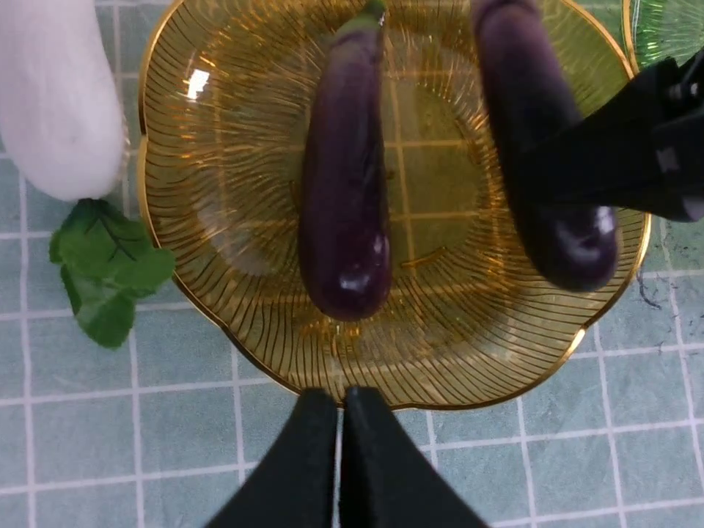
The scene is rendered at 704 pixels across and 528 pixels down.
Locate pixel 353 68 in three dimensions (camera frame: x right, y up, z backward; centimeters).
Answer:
(0.0, 8.8, -30.1)

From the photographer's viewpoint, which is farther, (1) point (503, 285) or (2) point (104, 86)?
(1) point (503, 285)

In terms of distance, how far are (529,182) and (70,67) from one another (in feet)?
0.656

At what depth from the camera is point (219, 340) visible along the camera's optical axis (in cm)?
32.2

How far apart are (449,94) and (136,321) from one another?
0.205m

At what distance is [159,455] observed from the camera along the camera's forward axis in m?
0.310

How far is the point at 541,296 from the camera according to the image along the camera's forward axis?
0.344 metres

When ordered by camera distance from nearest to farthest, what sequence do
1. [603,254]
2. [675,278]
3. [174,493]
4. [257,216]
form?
[603,254], [174,493], [257,216], [675,278]

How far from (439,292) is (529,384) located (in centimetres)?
6.7

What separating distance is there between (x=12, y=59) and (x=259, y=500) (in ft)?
0.879

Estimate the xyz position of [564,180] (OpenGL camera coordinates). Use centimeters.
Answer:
(8.1, 3.2, -25.9)

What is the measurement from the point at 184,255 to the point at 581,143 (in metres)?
0.173

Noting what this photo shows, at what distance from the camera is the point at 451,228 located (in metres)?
0.353

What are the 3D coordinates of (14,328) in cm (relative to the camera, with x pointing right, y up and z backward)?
(-15.9, -3.1, -30.8)

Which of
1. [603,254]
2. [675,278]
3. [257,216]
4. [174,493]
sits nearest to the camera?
[603,254]

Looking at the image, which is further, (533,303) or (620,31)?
(620,31)

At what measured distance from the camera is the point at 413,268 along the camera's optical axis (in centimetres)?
34.6

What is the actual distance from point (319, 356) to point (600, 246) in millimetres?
134

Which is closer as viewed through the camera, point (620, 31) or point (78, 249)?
point (78, 249)

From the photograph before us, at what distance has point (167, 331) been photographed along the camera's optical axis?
0.319 m

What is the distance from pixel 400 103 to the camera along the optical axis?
1.183ft

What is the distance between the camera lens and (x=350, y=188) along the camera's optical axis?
27.4cm

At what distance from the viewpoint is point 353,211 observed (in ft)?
0.888
